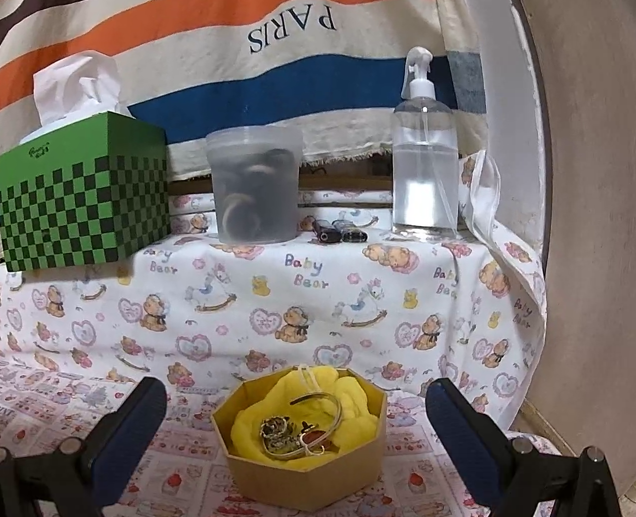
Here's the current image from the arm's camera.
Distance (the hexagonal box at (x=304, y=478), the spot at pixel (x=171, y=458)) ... 11.8 centimeters
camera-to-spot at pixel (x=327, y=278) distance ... 25.2 centimeters
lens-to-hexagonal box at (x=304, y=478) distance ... 13.5 centimeters
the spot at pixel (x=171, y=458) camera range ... 17.7 centimeters
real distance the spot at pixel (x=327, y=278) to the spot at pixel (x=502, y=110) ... 30.9 centimeters
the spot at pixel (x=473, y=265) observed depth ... 25.4 centimeters
